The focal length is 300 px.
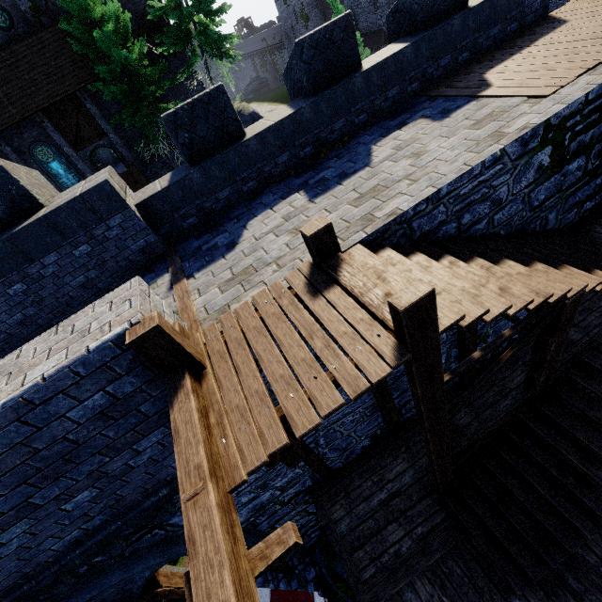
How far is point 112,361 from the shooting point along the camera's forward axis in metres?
3.04

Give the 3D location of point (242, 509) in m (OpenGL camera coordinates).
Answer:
(-1.34, -4.74, -6.85)

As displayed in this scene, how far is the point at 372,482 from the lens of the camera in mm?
7434

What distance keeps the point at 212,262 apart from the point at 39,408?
10.2ft

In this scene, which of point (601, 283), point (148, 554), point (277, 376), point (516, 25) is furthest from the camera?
point (516, 25)

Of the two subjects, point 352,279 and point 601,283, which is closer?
point 352,279

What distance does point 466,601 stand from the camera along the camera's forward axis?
221 inches

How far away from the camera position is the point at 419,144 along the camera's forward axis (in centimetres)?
548

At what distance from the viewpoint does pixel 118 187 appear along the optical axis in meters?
5.57

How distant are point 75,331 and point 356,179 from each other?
4832mm

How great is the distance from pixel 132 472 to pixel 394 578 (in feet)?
18.9

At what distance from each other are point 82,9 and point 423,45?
19500 millimetres

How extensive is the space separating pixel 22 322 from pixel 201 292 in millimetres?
3940

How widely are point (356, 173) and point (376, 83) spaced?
269 centimetres

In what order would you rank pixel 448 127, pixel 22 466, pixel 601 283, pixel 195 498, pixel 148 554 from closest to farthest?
pixel 195 498 → pixel 22 466 → pixel 601 283 → pixel 448 127 → pixel 148 554

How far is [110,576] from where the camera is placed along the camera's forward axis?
5.71m

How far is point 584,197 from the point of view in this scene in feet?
20.1

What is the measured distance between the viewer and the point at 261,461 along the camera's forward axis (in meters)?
2.44

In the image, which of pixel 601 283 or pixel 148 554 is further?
pixel 148 554

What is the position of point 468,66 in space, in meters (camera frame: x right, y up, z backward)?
(4.00, 5.59, -7.17)

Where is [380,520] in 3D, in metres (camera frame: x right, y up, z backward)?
(1.81, -5.01, -6.87)

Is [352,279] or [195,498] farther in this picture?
[352,279]

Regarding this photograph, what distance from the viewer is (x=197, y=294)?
4836 millimetres
